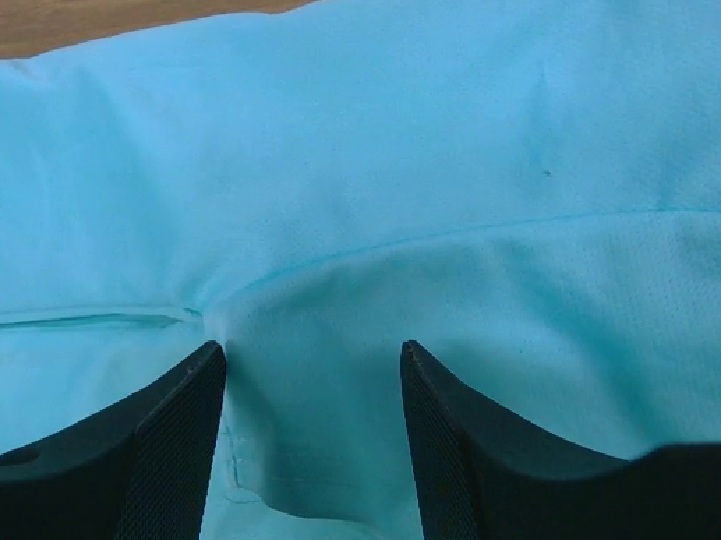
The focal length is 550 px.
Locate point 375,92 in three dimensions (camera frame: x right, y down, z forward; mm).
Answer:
(5, -54, 170)

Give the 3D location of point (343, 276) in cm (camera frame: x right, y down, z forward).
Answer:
(-0.5, 0.2, 16.4)

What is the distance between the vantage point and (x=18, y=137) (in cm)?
20.9

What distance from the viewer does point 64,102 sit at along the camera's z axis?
203 millimetres

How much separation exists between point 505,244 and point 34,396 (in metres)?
0.185

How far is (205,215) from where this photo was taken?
0.176 metres

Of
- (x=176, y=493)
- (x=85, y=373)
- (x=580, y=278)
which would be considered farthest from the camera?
(x=85, y=373)

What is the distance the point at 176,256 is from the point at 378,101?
0.082 meters

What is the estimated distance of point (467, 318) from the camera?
0.517 feet

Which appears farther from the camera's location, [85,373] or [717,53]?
[85,373]

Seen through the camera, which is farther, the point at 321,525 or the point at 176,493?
the point at 321,525

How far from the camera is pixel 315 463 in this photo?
0.557 feet

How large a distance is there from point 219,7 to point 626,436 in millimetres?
195

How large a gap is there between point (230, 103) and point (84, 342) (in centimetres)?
10.5

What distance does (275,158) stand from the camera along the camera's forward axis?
0.570ft

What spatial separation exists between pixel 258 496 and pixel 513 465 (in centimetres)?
13.5

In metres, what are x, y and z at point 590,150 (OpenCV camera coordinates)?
(0.063, -0.033, 0.154)

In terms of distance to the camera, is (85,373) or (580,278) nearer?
(580,278)

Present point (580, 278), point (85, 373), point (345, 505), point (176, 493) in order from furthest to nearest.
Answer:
point (85, 373) → point (345, 505) → point (580, 278) → point (176, 493)

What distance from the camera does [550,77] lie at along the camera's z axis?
158 mm

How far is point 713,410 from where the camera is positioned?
0.495 feet

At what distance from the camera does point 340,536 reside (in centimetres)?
17.8

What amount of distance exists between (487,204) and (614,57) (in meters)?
0.053
